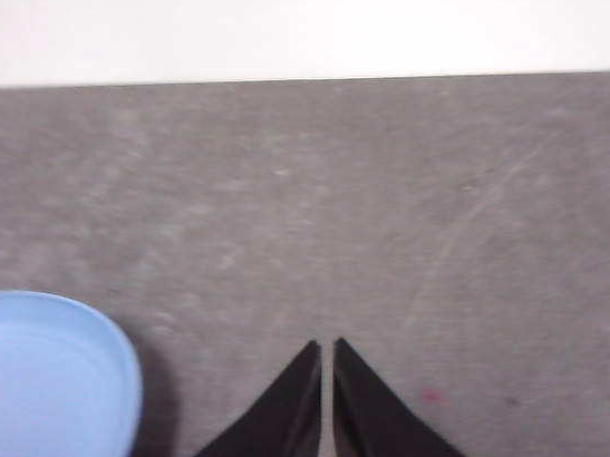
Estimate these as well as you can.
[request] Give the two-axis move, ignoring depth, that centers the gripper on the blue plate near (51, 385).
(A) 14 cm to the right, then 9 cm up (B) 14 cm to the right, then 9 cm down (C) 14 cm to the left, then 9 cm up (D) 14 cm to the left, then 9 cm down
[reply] D
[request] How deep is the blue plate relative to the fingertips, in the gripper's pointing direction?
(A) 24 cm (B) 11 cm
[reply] B
